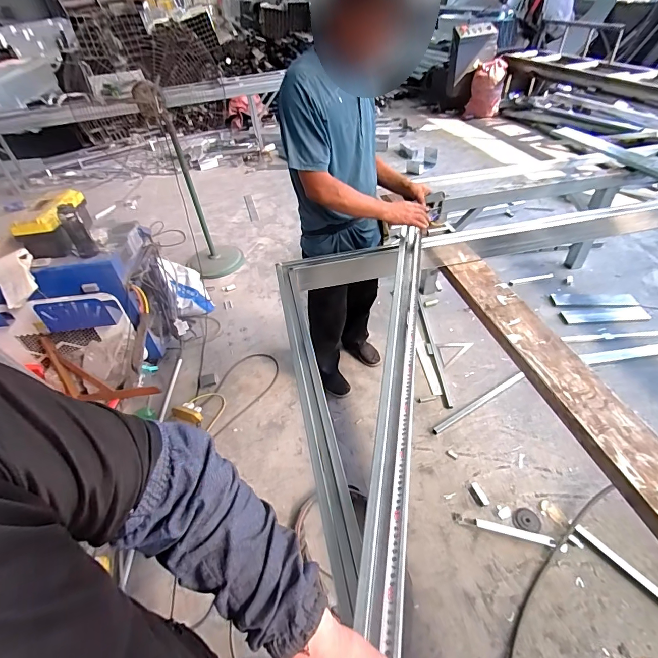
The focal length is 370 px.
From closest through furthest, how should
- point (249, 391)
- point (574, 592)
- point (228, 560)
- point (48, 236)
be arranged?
point (228, 560)
point (574, 592)
point (48, 236)
point (249, 391)

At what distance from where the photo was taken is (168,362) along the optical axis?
2.071m

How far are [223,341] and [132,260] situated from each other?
641 millimetres

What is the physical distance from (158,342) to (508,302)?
162.0cm

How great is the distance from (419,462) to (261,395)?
2.620 ft

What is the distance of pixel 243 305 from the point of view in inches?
94.92

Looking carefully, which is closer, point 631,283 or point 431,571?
point 431,571

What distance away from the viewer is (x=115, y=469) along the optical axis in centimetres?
29.6

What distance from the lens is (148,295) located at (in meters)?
1.829

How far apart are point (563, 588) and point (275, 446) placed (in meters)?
1.128

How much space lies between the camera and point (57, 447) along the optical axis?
0.848 feet

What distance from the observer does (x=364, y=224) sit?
134.5 cm

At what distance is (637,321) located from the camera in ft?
6.585

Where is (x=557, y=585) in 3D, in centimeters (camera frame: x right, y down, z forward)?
(73.8, 82.8, 120.2)

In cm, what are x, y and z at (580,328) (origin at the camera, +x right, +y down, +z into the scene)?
(136.8, -0.1, 202.7)

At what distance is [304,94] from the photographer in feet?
3.299

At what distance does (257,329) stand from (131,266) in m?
0.736

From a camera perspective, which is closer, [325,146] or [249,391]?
[325,146]

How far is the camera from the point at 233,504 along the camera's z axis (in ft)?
1.275

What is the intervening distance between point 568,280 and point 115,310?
250.6cm

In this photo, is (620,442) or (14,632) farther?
(620,442)

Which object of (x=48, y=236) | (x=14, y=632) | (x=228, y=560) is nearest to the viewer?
(x=14, y=632)

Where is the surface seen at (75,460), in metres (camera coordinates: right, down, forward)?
(-0.183, 0.096, 0.269)
